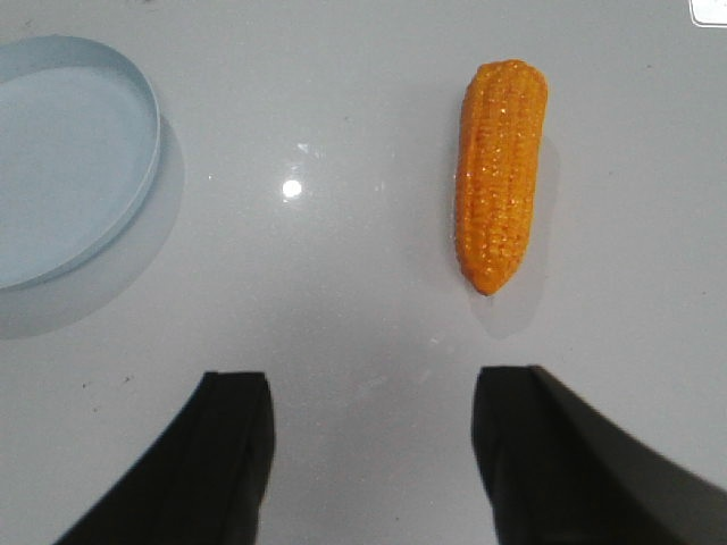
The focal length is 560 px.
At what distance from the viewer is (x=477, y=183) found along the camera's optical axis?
289mm

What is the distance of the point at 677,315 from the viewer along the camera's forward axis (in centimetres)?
28.9

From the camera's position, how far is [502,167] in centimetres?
28.8

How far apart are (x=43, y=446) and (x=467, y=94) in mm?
293

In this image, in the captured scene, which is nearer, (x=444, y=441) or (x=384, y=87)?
(x=444, y=441)

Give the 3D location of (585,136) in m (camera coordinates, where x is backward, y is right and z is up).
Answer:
(-0.336, 0.135, 0.073)

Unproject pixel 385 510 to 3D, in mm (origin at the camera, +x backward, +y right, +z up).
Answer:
(-263, 12, -117)

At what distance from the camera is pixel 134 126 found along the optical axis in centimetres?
36.7

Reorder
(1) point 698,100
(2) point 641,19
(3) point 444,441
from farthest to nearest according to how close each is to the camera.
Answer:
(2) point 641,19 → (1) point 698,100 → (3) point 444,441

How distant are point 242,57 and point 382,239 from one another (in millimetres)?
170

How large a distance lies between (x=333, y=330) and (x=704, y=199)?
0.218 m

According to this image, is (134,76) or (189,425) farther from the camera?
(134,76)

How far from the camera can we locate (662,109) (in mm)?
340

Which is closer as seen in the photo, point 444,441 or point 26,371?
point 444,441

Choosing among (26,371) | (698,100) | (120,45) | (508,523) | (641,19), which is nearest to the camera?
(508,523)

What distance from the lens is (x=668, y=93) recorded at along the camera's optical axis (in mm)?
344

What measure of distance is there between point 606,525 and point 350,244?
0.252 m

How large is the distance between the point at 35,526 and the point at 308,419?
0.140 meters

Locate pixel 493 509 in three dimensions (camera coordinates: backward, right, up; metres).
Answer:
(-0.100, 0.024, -0.044)

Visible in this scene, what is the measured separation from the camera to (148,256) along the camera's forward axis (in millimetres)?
327

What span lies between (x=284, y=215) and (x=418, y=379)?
12.4 cm

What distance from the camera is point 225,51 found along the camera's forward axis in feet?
1.272

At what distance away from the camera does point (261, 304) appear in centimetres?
30.9
